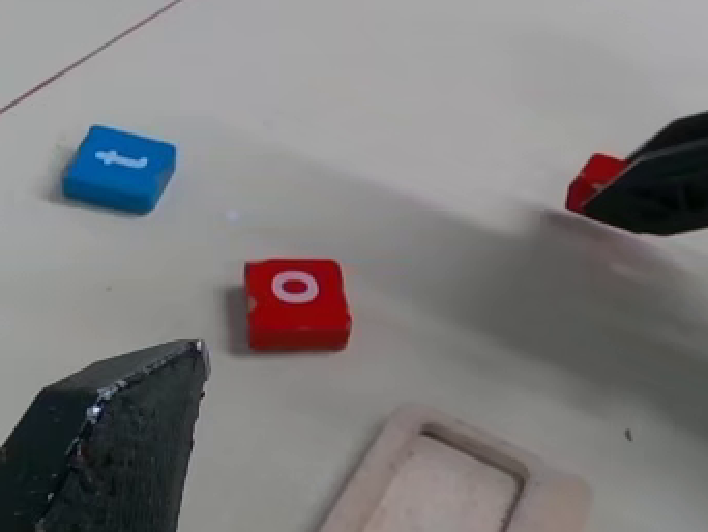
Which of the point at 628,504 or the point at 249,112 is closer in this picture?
the point at 628,504

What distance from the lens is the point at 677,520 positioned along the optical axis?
0.22 meters

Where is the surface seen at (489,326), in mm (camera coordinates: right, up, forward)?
(44, -19, 260)

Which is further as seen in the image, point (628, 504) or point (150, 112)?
point (150, 112)

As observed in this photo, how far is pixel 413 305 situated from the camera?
0.26 metres

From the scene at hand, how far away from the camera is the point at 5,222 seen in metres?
0.26

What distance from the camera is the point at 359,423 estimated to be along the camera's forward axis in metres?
0.23

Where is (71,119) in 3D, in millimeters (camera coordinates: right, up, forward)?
(-99, 52, 297)

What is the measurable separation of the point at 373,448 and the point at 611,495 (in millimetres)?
68

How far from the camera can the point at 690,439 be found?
237mm

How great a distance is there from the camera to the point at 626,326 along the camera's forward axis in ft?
0.88

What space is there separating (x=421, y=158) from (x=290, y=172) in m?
0.05

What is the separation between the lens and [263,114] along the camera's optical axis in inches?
12.61

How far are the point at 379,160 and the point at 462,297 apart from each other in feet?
0.23

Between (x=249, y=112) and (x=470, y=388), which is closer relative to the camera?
(x=470, y=388)

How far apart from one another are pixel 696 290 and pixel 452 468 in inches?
5.00

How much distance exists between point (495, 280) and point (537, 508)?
0.286 feet

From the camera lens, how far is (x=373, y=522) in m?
0.20

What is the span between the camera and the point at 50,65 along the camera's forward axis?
0.32 metres

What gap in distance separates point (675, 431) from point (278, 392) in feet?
0.39

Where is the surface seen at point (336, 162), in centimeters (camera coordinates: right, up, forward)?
(-0.6, 3.8, 30.6)
